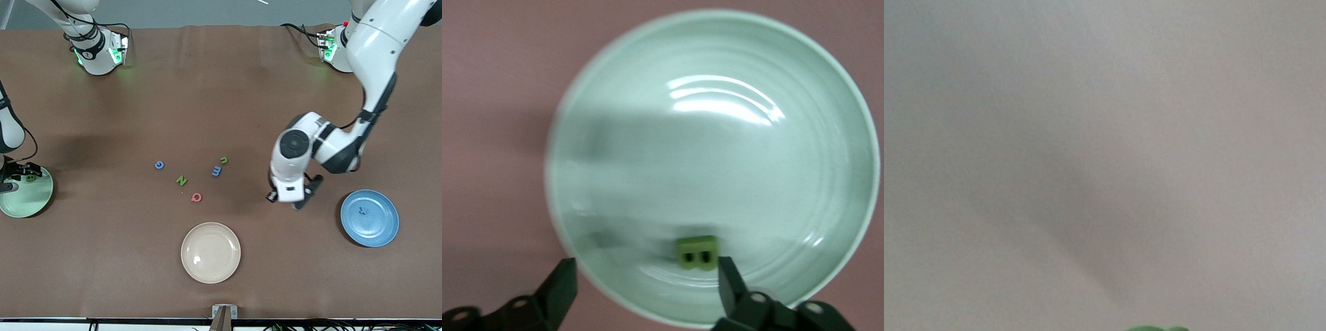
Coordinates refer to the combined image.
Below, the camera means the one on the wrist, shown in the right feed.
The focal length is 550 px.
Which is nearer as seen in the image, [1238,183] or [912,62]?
[1238,183]

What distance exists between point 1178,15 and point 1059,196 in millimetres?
90

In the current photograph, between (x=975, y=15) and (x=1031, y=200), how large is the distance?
0.264ft

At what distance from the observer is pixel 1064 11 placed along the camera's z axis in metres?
0.235

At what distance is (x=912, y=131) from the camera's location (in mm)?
247

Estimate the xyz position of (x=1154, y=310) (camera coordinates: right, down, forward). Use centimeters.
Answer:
(2.1, 6.1, 23.2)

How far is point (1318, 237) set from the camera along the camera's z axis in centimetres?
22.0

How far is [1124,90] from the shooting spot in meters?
0.232

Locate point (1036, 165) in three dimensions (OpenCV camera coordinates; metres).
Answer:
(-0.028, 0.001, 0.238)

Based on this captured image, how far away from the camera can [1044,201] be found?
0.781 feet

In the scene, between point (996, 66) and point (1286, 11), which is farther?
point (996, 66)

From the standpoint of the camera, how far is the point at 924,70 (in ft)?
0.804

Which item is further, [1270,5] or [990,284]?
[990,284]

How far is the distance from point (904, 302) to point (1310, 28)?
0.679 ft

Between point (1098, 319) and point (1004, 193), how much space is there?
0.067 m

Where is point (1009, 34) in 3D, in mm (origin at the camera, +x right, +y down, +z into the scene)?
(-38, -54, 239)

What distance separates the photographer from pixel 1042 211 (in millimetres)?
238

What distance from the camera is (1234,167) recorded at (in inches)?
8.85

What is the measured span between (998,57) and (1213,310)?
139mm

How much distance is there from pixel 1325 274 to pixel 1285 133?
2.42 inches

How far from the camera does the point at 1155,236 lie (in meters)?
0.231
